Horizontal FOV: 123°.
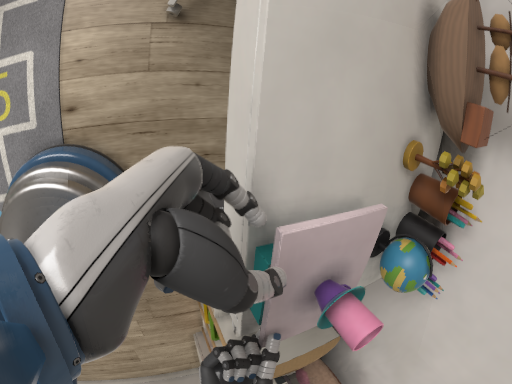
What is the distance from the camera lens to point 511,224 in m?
0.292

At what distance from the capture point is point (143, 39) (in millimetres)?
681

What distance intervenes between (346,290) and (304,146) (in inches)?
8.03

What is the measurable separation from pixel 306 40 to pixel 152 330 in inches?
66.59

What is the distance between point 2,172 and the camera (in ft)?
1.947

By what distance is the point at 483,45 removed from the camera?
0.238 m

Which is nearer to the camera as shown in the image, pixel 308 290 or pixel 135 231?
pixel 135 231

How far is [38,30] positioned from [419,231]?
52.82 inches

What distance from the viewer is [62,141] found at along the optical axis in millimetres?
694

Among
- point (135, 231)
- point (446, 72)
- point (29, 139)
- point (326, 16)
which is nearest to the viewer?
point (135, 231)

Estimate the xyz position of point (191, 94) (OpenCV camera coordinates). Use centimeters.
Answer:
(-25.0, -37.7, 85.1)

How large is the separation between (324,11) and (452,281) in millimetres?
640

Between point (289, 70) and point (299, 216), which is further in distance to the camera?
point (299, 216)

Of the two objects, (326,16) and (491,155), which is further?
(491,155)

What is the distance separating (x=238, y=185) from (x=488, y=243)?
56.2cm

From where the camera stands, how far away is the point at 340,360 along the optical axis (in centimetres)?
83.7

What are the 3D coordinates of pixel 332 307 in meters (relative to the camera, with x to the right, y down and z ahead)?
(0.106, 0.160, 0.294)

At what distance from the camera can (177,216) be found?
0.104m

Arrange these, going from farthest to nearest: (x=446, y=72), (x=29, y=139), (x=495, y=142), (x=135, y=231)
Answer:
(x=29, y=139)
(x=495, y=142)
(x=446, y=72)
(x=135, y=231)

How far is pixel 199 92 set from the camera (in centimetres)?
86.0

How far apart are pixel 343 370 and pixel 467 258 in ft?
2.544

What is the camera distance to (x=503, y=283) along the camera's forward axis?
297 millimetres

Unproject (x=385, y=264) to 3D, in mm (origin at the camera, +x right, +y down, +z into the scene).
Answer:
(241, 135, 387)
